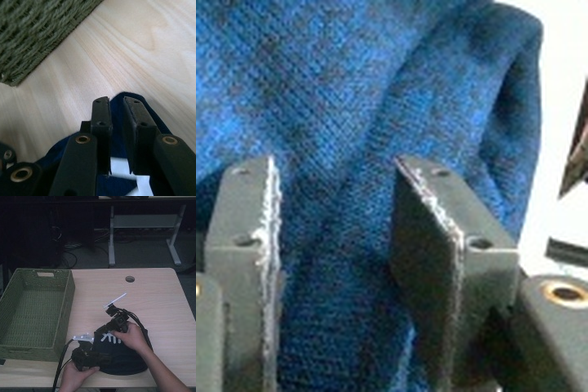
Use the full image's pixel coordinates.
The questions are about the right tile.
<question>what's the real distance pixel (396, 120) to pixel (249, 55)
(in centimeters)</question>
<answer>About 4.2 cm</answer>
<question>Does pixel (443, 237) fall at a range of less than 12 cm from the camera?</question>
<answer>Yep</answer>
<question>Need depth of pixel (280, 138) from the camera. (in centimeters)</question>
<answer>About 11.5 cm</answer>
